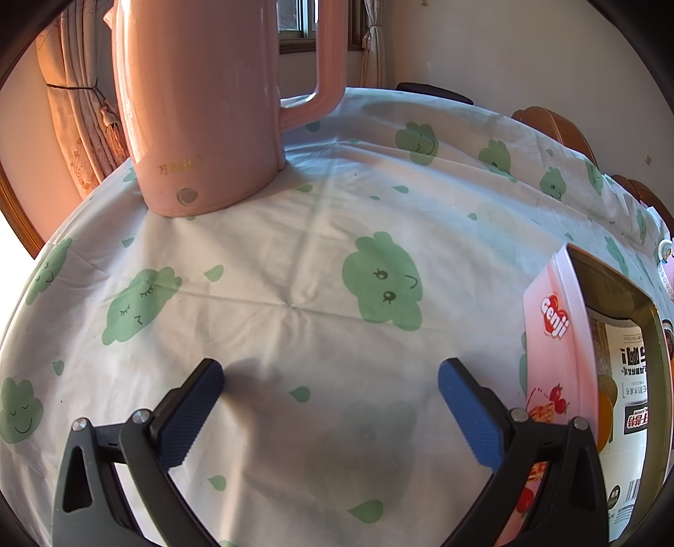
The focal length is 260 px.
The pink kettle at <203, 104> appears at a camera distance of 12.2cm.
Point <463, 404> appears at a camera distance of 8.0cm.
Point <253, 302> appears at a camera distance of 13.0cm.
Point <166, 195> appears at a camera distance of 16.0cm.
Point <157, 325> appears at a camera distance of 12.2cm.
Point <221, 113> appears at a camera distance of 13.4cm.
